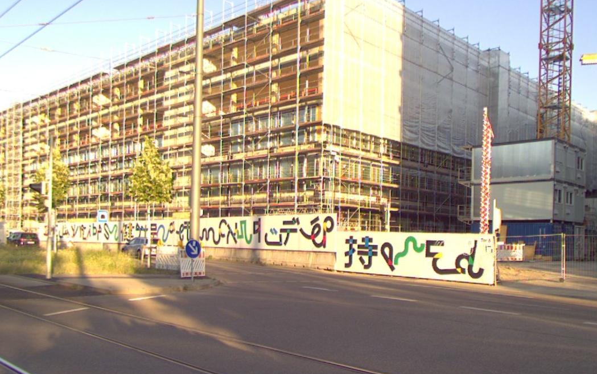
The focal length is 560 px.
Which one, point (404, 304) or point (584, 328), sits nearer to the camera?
point (584, 328)

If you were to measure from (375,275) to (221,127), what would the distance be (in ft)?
113

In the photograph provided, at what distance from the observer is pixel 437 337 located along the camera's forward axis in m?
8.67

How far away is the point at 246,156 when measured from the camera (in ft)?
162

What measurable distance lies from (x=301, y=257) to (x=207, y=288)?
1659 centimetres

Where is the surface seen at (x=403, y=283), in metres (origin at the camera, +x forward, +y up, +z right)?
(21.51, -3.53, 3.99)

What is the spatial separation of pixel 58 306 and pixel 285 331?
16.5 feet

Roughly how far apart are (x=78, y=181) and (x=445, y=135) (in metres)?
46.8

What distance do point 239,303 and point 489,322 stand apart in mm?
5137

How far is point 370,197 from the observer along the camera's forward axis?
164 feet

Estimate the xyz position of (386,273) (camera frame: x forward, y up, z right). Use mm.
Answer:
(27274, -4039, 4208)

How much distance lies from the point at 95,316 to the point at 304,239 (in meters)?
22.7

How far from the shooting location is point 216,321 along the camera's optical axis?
9.61 meters

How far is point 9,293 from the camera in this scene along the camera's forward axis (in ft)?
41.8

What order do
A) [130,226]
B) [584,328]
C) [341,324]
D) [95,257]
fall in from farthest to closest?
[130,226], [95,257], [584,328], [341,324]

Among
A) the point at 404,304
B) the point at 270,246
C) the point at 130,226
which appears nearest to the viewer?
the point at 404,304

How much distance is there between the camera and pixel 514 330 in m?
9.94

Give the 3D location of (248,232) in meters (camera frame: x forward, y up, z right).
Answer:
(36.26, -2.82, -3.23)

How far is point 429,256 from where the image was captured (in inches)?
1020

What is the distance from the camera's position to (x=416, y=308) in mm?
12821

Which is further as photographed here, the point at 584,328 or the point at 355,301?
the point at 355,301

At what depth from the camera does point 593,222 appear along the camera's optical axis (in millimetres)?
45959

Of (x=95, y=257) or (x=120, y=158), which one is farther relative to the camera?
(x=120, y=158)
